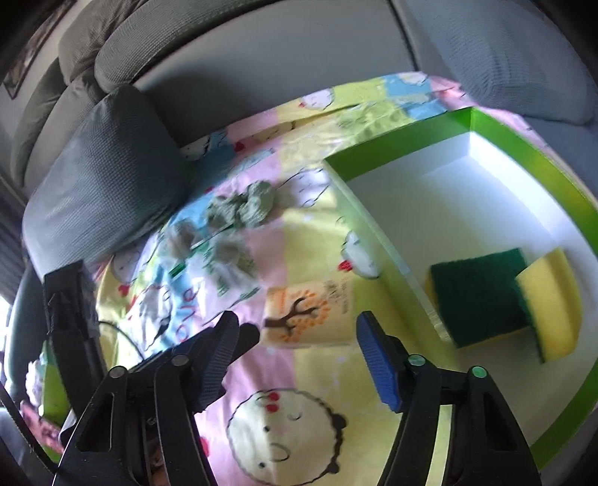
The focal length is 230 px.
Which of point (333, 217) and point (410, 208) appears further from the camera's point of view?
point (333, 217)

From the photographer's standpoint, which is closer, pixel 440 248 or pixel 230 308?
pixel 440 248

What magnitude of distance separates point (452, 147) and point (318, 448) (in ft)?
1.048

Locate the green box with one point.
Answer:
(377,231)

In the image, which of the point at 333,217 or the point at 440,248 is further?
the point at 333,217

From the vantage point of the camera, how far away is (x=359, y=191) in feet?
0.721

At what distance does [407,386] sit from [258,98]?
54.6 centimetres

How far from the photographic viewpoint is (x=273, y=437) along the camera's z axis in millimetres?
140

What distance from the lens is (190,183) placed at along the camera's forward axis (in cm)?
43.8

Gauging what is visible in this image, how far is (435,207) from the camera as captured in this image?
19.0cm

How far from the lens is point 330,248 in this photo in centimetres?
22.3

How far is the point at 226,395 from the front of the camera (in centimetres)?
17.7

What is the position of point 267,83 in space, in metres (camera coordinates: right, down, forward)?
(-0.064, -0.375, 0.398)

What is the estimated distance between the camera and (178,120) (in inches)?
17.15

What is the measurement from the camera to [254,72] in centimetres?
37.9

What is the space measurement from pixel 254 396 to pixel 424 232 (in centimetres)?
20.6

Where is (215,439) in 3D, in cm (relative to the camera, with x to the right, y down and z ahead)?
(-7.7, 17.2, 15.5)

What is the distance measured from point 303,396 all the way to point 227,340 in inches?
4.05

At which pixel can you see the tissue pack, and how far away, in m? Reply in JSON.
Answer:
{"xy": [308, 314], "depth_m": 0.170}
